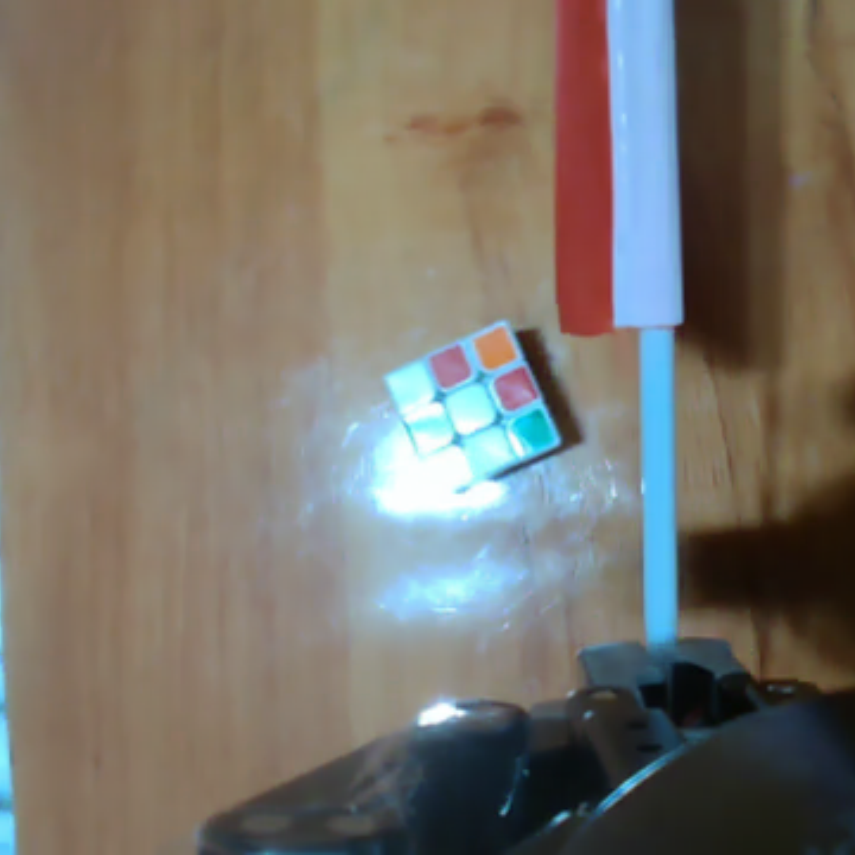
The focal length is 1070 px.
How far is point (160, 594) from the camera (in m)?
0.497
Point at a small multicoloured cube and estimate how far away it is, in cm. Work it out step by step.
Pixel: (469, 402)
Edges: (445, 346), (502, 474)
Span in the image = sqrt((502 - 445)^2 + (474 - 346)^2) = 140 px
Physical span: about 5.6 cm
Distance from the camera = focal length * physical span / span in the image = 1070 * 5.6 / 140 = 42.8 cm
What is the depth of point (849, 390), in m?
0.464
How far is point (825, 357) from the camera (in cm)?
46.6
